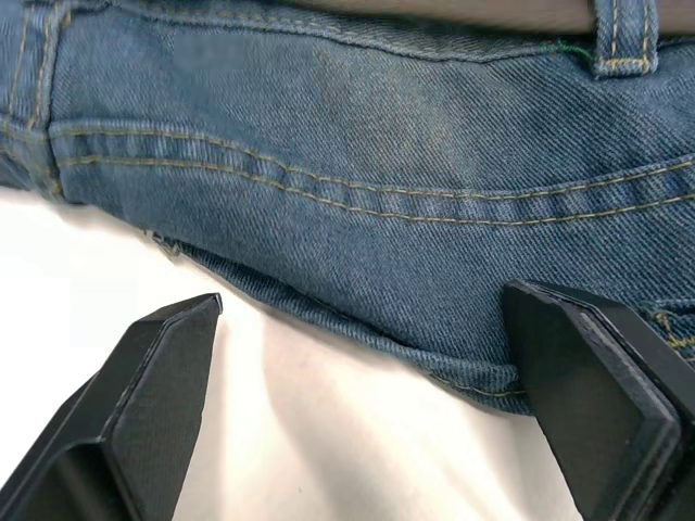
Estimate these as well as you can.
Guess how far pixel 383,142 is from the lens. [cm]
10.6 cm
Pixel 319,363 from pixel 675,191, distance (cm)?
8.9 cm
Please tell me the depth of pixel 263,478 as seen from the camera. [cm]
10.0 cm
Looking at this photo, what's the depth of pixel 675,191 (cm)?
8.7 cm
Find the distance between pixel 298,408 and pixel 263,478. [cm]
1.8 cm
Estimate depth: pixel 21,282. [cm]
12.9 cm
